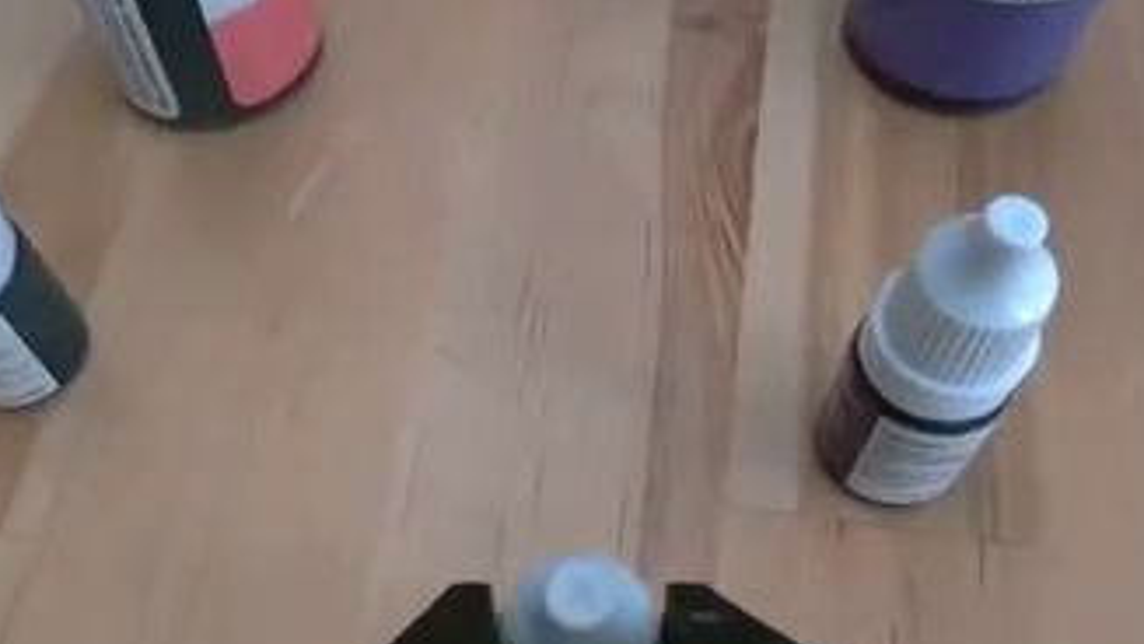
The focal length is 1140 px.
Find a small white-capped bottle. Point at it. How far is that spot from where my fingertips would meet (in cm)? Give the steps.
Where the fingertips would meet: pixel (591, 628), depth ≈ 10.9 cm
Small white-capped bottle: pixel (946, 344), depth ≈ 11.5 cm
Ahead = object depth - fingertip depth = 11.5 - 10.9 = 0.6 cm
Right of the fingertips ≈ 3.7 cm
Down from the fingertips ≈ -2.8 cm
Distance = √(ahead² + right² + down²) = √(0.6² + 3.7² + (-2.8)²) = 4.7 cm
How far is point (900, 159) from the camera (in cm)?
17.0
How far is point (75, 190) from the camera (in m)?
0.177
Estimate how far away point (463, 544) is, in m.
0.147
